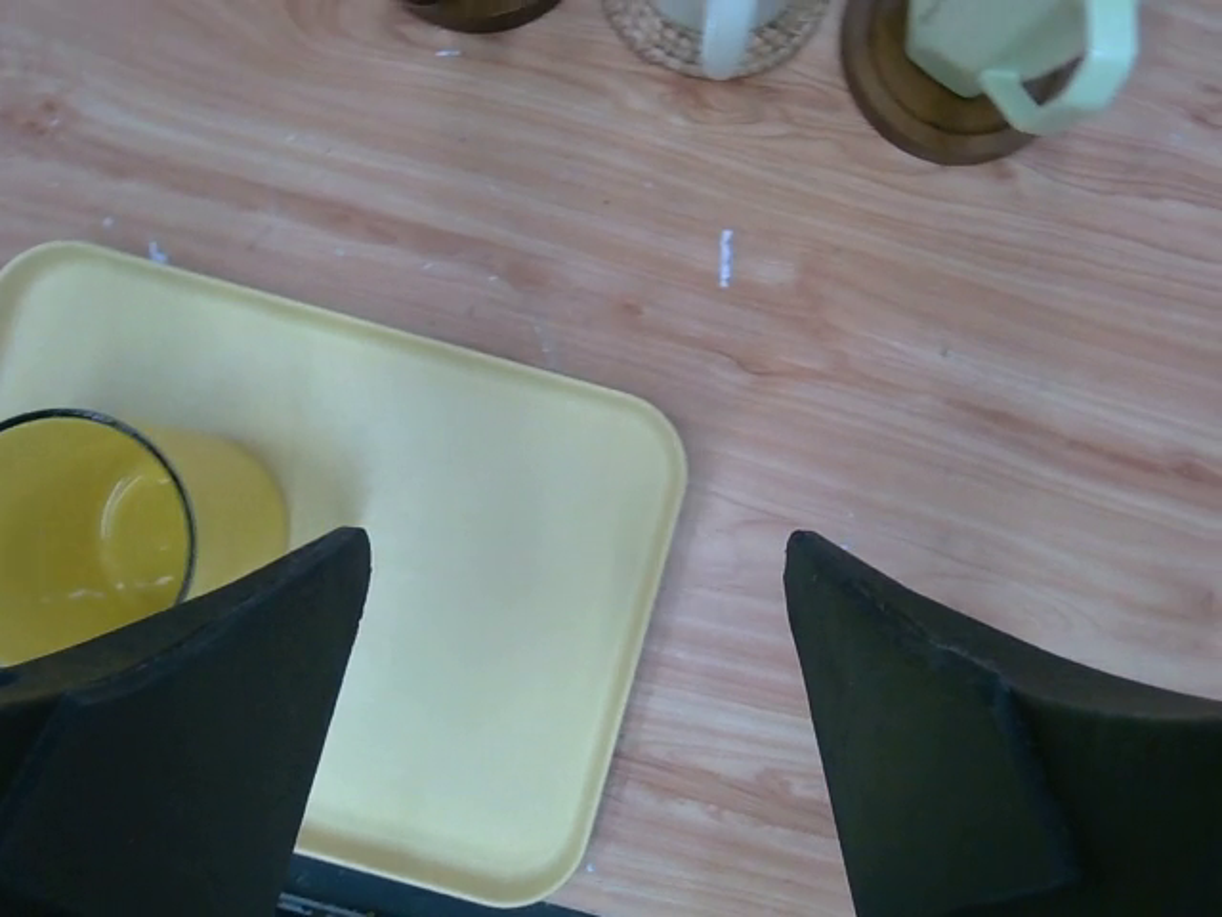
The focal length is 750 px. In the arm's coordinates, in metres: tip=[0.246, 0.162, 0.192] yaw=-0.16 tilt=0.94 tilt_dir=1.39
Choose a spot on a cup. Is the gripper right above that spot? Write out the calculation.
Cup: pixel (125, 520)
Spot straight below the gripper: (579, 529)
Gap right in the image ≈ -0.192 m
Gap up in the image ≈ 0.003 m
Image right, in the arm's axes = (cos(yaw), sin(yaw)) = (cos(-0.16), sin(-0.16)) = (0.987, -0.159)
Image up, in the arm's axes = (-sin(yaw), cos(yaw)) = (0.159, 0.987)
Move = gap right × image right + gap up × image up = -0.192 × (0.987, -0.159) + 0.003 × (0.159, 0.987) = (-0.189, 0.033) m
Goal = tip + move = (0.246, 0.162) + (-0.189, 0.033) = (0.057, 0.195) m
Length of the move = √((-0.189)² + 0.033²) = 0.192 m
Lined up (within 0.02 m)? 0.192 ≥ 0.02, so no
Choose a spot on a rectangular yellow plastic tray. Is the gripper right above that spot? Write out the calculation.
Rectangular yellow plastic tray: pixel (516, 491)
Spot straight below the gripper: (579, 529)
Gap right in the image ≈ -0.027 m
Gap up in the image ≈ 0.016 m
Image right, in the arm's axes = (cos(yaw), sin(yaw)) = (cos(-0.16), sin(-0.16)) = (0.987, -0.159)
Image up, in the arm's axes = (-sin(yaw), cos(yaw)) = (0.159, 0.987)
Move = gap right × image right + gap up × image up = -0.027 × (0.987, -0.159) + 0.016 × (0.159, 0.987) = (-0.024, 0.020) m
Goal = tip + move = (0.246, 0.162) + (-0.024, 0.020) = (0.222, 0.182) m
Length of the move = √((-0.024)² + 0.020²) = 0.031 m
Lined up (within 0.02 m)? 0.031 ≥ 0.02, so no
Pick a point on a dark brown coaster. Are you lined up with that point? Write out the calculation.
Dark brown coaster: pixel (948, 128)
Spot straight below the gripper: (579, 529)
Gap right in the image ≈ 0.164 m
Gap up in the image ≈ 0.176 m
Image right, in the arm's axes = (cos(yaw), sin(yaw)) = (cos(-0.16), sin(-0.16)) = (0.987, -0.159)
Image up, in the arm's axes = (-sin(yaw), cos(yaw)) = (0.159, 0.987)
Move = gap right × image right + gap up × image up = 0.164 × (0.987, -0.159) + 0.176 × (0.159, 0.987) = (0.190, 0.148) m
Goal = tip + move = (0.246, 0.162) + (0.190, 0.148) = (0.436, 0.310) m
Length of the move = √(0.190² + 0.148²) = 0.241 m
Lined up (within 0.02 m)? 0.241 ≥ 0.02, so no
